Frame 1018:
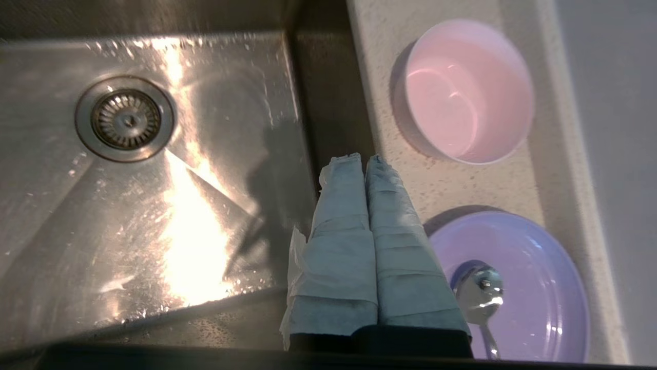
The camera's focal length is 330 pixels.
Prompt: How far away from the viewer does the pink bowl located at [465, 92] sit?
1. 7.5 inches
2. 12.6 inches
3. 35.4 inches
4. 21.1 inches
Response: 2.

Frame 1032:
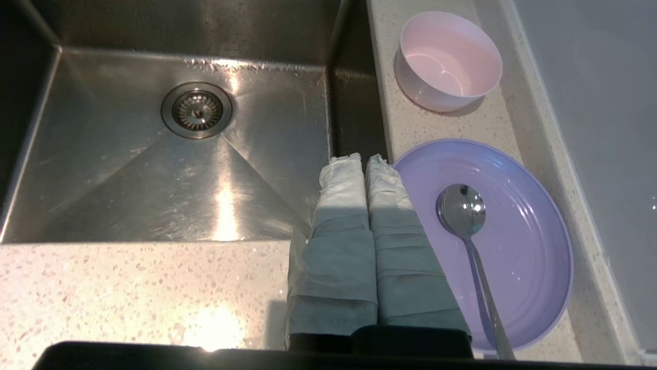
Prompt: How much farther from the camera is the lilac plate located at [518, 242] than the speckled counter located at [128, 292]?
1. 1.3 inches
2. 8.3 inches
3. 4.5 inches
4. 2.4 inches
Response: 4.

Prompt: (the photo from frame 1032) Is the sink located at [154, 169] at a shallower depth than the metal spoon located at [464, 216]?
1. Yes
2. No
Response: 2.

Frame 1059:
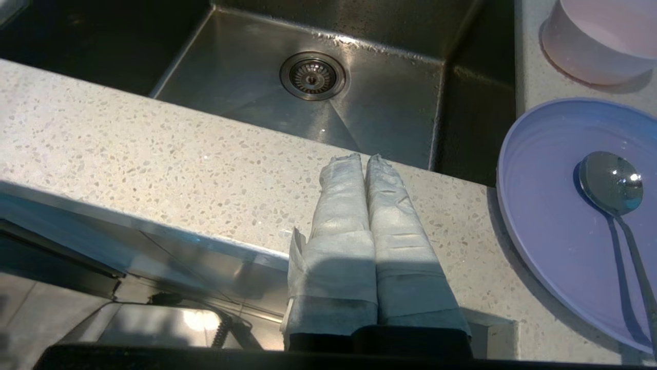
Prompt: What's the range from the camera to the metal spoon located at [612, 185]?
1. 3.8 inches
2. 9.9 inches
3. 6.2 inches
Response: 2.

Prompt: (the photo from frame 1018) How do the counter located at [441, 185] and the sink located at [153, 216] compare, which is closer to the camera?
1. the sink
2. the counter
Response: 2.

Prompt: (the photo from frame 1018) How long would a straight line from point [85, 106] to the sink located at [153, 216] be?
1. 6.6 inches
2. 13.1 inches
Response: 1.

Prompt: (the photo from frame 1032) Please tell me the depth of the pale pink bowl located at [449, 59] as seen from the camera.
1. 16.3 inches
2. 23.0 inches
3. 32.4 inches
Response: 1.

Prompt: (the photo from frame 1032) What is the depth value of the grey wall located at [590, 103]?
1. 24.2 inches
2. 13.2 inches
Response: 2.

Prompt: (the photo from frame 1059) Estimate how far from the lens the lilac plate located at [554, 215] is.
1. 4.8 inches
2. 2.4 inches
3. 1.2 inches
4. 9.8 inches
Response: 4.

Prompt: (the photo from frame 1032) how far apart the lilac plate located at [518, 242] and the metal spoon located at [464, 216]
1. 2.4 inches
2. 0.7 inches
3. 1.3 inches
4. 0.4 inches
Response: 1.

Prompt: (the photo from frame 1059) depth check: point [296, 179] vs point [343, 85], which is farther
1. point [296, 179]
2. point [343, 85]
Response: 2.

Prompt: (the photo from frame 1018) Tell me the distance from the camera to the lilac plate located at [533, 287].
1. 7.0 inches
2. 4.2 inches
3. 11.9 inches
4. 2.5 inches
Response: 3.

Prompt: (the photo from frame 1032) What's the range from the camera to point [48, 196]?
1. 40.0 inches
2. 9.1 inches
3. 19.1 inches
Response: 3.

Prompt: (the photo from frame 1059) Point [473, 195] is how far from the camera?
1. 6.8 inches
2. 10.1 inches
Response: 2.

